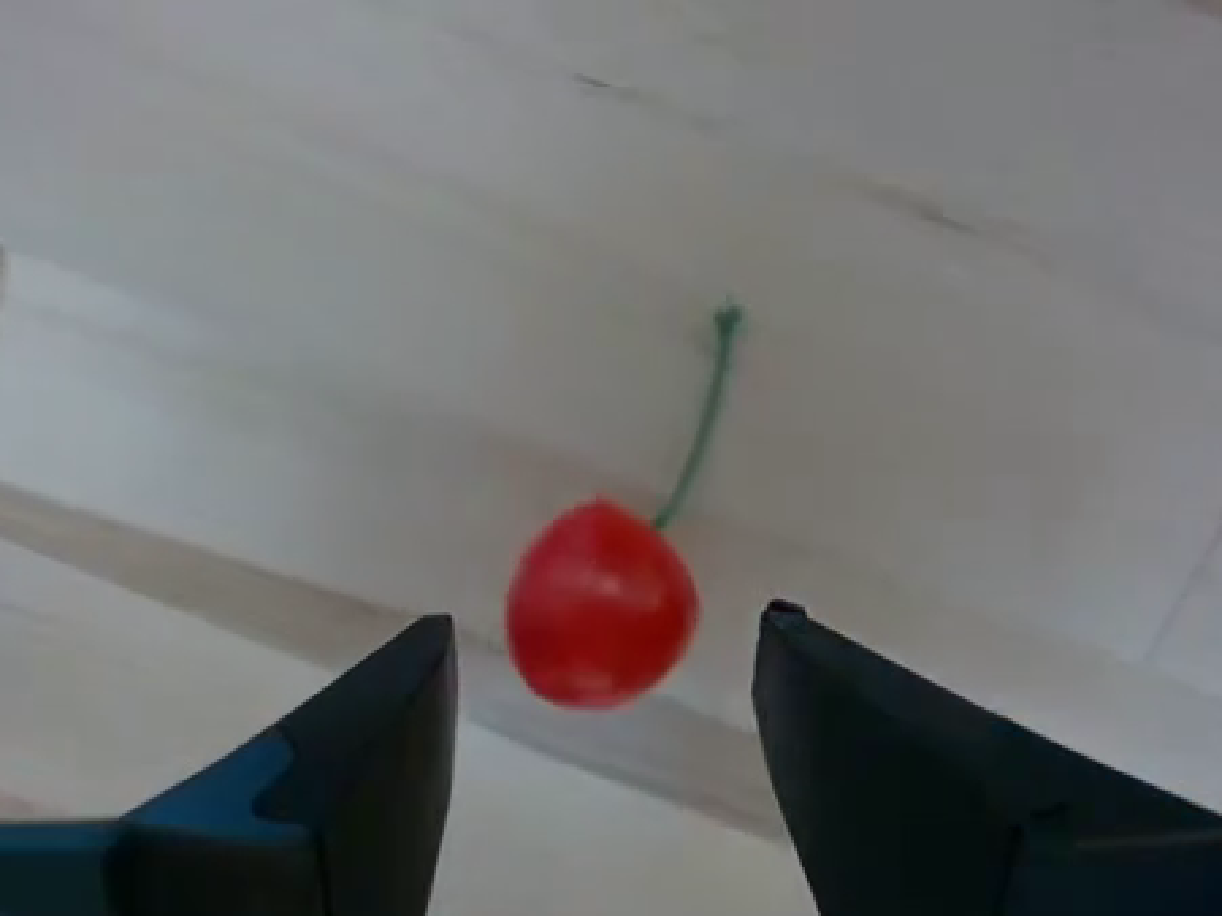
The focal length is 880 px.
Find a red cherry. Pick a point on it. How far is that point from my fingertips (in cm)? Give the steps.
Where the fingertips would meet: pixel (599, 650), depth: about 11.0 cm
Red cherry: pixel (597, 602), depth: about 10.7 cm
Ahead = object depth - fingertip depth = 10.7 - 11.0 = -0.3 cm
Right of the fingertips: about 0.0 cm
Down from the fingertips: about -0.6 cm
Distance = sqrt(ahead^2 + right^2 + down^2) = sqrt((-0.3)^2 + 0.0^2 + (-0.6)^2) = 0.7 cm
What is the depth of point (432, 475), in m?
0.127
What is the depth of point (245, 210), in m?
0.124
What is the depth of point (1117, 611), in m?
0.117
